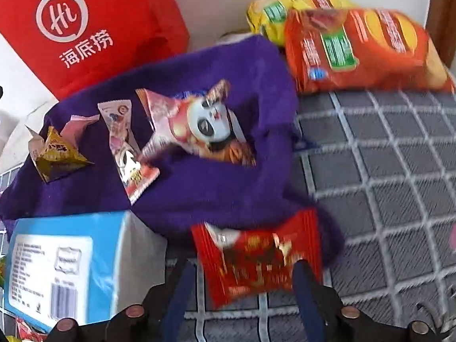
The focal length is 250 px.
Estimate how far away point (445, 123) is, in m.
0.177
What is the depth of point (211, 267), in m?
0.142
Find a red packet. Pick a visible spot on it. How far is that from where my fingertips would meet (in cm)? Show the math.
Where the fingertips would meet: at (245, 270), depth ≈ 12.9 cm
Red packet: at (258, 261), depth ≈ 13.2 cm
Forward = object depth − fingertip depth = 13.2 − 12.9 = 0.3 cm
Right of the fingertips ≈ 0.7 cm
Down from the fingertips ≈ -0.4 cm
Distance = √(forward² + right² + down²) = √(0.3² + 0.7² + (-0.4)²) = 0.9 cm
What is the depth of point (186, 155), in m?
0.208
